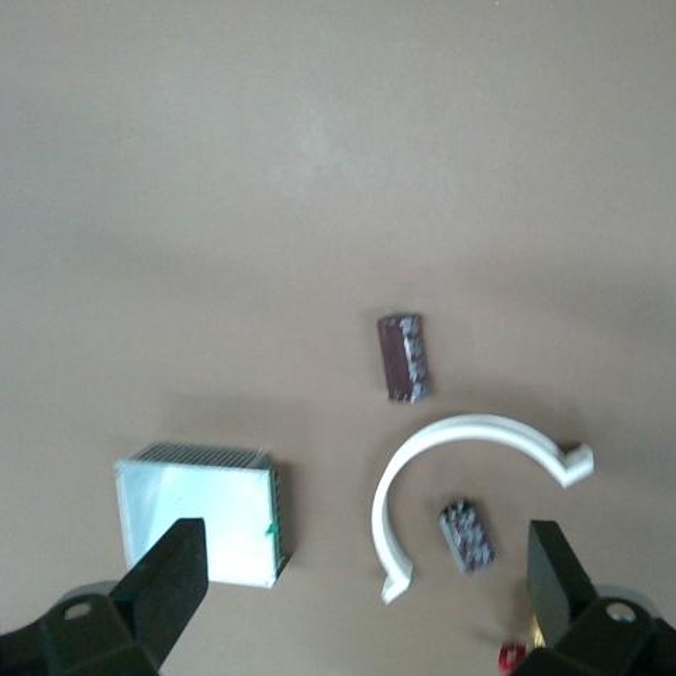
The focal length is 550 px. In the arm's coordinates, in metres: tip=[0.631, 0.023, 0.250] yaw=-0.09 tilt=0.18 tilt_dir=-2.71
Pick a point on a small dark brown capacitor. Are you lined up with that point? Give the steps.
Small dark brown capacitor: at (404, 357)
Where the gripper would land: (440, 366)
Gap right in the image ≈ -0.023 m
Gap up in the image ≈ 0.012 m
Image right, in the arm's axes = (cos(yaw), sin(yaw)) = (cos(-0.09), sin(-0.09)) = (0.996, -0.090)
Image up, in the arm's axes = (-sin(yaw), cos(yaw)) = (0.090, 0.996)
Move = gap right × image right + gap up × image up = -0.023 × (0.996, -0.090) + 0.012 × (0.090, 0.996) = (-0.022, 0.014) m
New position = tip + move = (0.631, 0.023) + (-0.022, 0.014) = (0.609, 0.037) m
Length of the move = √((-0.022)² + 0.014²) = 0.026 m
Lined up (within 0.02 m)? 0.026 ≥ 0.02, so no
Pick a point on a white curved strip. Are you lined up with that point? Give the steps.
White curved strip: at (420, 444)
Where the gripper would land: (440, 366)
Gap right in the image ≈ -0.013 m
Gap up in the image ≈ -0.055 m
Image right, in the arm's axes = (cos(yaw), sin(yaw)) = (cos(-0.09), sin(-0.09)) = (0.996, -0.090)
Image up, in the arm's axes = (-sin(yaw), cos(yaw)) = (0.090, 0.996)
Move = gap right × image right + gap up × image up = -0.013 × (0.996, -0.090) + (-0.055) × (0.090, 0.996) = (-0.018, -0.054) m
New position = tip + move = (0.631, 0.023) + (-0.018, -0.054) = (0.613, -0.031) m
Length of the move = √((-0.018)² + (-0.054)²) = 0.057 m
Lined up (within 0.02 m)? 0.057 ≥ 0.02, so no
